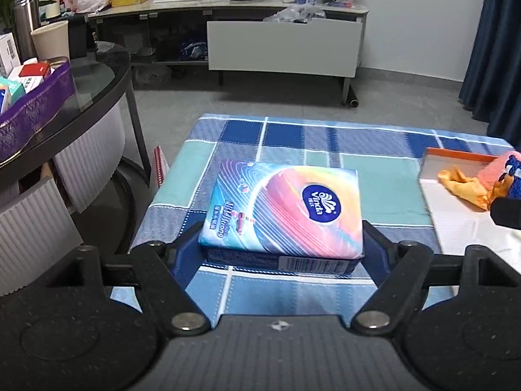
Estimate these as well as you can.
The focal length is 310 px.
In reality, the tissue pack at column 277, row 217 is 69 mm wide.
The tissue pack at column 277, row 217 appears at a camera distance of 137 mm.
